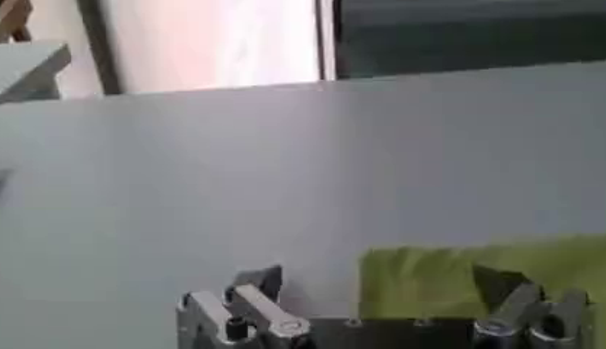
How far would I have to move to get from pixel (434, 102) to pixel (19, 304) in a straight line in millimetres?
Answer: ~313 millimetres
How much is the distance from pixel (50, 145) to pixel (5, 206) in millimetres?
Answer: ~80 millimetres
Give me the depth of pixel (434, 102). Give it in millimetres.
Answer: ~394 millimetres
